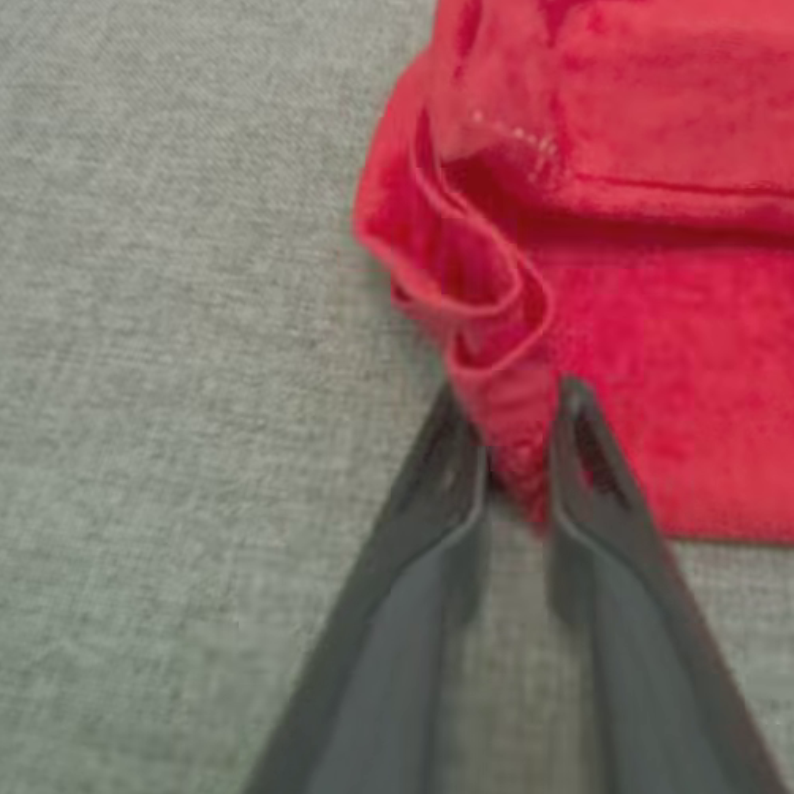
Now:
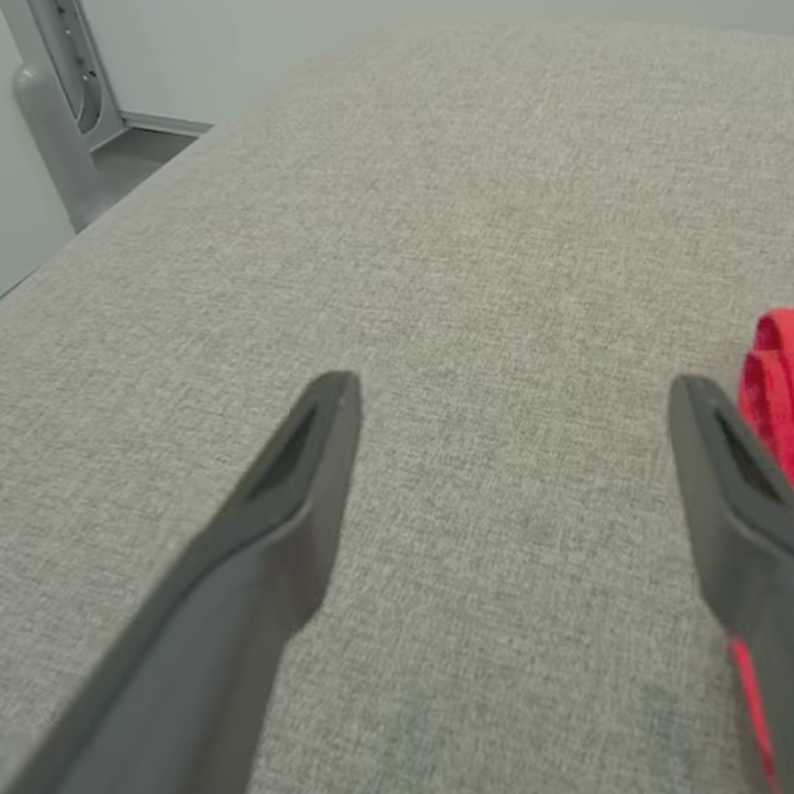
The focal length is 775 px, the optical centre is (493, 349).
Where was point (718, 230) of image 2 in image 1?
out of view
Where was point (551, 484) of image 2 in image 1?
out of view
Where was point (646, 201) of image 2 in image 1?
out of view
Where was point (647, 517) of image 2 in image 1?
[21, 474]
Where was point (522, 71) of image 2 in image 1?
out of view
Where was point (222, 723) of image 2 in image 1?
on the gripper
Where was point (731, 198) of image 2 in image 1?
out of view
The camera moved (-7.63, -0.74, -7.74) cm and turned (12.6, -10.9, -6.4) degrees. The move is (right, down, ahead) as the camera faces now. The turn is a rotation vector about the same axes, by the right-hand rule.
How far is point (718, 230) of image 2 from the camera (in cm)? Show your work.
Same point in image 1: out of view, so can't triangulate
Depth ≈ 24.9 cm
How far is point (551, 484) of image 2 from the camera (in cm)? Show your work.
Same point in image 1: out of view, so can't triangulate
Depth ≈ 18.2 cm
